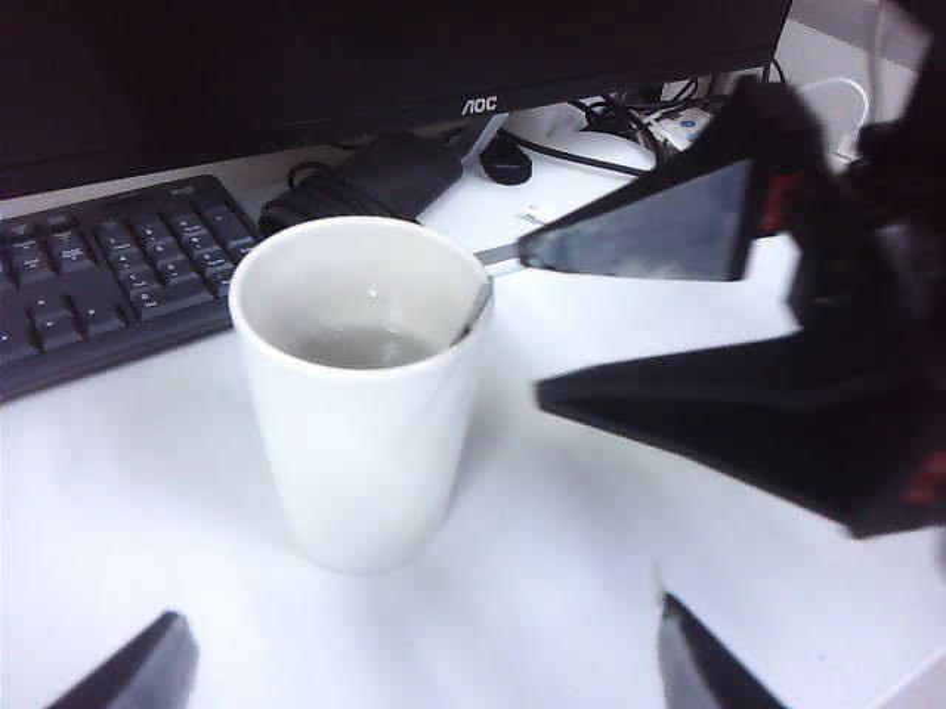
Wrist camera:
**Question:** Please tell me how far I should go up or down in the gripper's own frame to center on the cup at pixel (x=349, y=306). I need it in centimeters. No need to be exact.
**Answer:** It's 3 centimeters down.

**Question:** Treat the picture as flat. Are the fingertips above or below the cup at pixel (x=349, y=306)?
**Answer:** The fingertips appear below the cup at pixel (x=349, y=306) in the picture.

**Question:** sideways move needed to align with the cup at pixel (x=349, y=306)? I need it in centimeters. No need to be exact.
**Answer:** Around 4 centimeters to the left.

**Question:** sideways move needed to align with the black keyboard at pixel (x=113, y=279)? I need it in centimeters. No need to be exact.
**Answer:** Around 18 centimeters to the left.

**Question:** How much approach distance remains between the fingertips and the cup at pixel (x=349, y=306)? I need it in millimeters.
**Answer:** 169 millimeters more.

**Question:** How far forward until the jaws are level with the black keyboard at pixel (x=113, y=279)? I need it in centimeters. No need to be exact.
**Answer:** Around 25 centimeters forward.

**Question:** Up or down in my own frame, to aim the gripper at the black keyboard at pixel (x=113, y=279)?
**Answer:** It's down in the gripper's frame.

